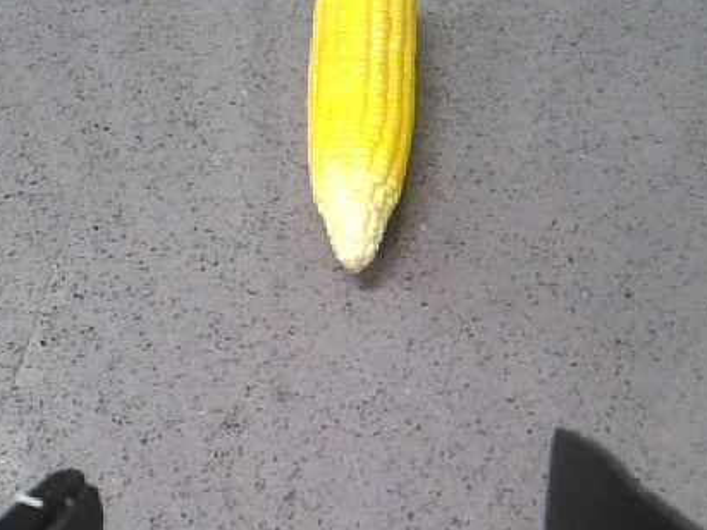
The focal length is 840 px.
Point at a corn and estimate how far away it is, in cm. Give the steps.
Position in the image: (365, 2)
Endpoints: (308, 108), (413, 108)
Apparent size = 413 - 308 = 105 px
Physical size ~ 4.5 cm
Depth = focal length * physical size / apparent size = 840 * 4.5 / 105 = 36.0 cm
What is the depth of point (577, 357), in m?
0.33
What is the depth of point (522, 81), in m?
0.42
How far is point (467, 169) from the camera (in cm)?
38.6
